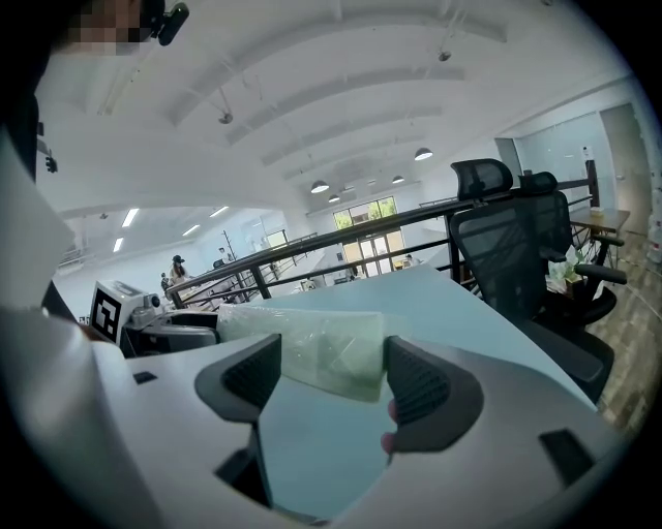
> Depth check: which is nearer the camera, the spot at pixel (382, 208) or the spot at pixel (271, 176)? Answer in a sentence.
The spot at pixel (271, 176) is the nearer one.
> Tell which is farther away: the spot at pixel (397, 198) or the spot at pixel (265, 122). Answer in a sentence.
It's the spot at pixel (397, 198).
> Tell me how far into the scene the spot at pixel (437, 225) sits, measured from the camera. (Unit: m) Tell me briefly.
6.0m or so.
